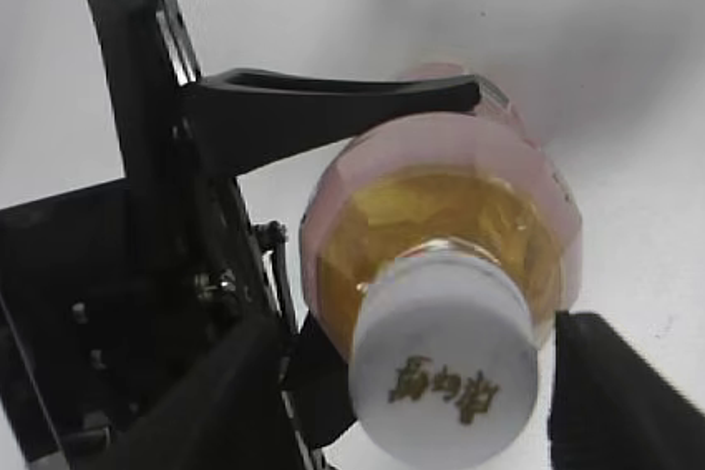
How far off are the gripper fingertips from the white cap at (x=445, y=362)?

0.4 in.

